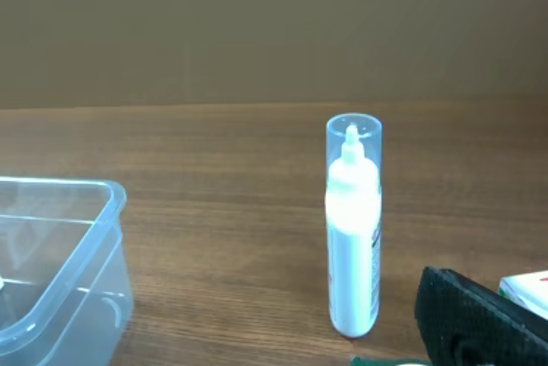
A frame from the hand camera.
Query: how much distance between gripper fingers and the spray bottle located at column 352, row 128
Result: About 176 millimeters from the spray bottle located at column 352, row 128.
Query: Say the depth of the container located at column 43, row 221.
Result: Roughly 339 millimeters.
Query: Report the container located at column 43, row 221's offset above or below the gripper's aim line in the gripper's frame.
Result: The gripper's vertical error to the container located at column 43, row 221, expressed in its own frame, is 139 millimeters down.
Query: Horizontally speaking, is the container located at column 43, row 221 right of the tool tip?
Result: no
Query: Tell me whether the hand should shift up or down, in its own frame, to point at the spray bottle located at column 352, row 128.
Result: To aim directly at the spray bottle located at column 352, row 128, the end effector must shift, in its own frame, down.
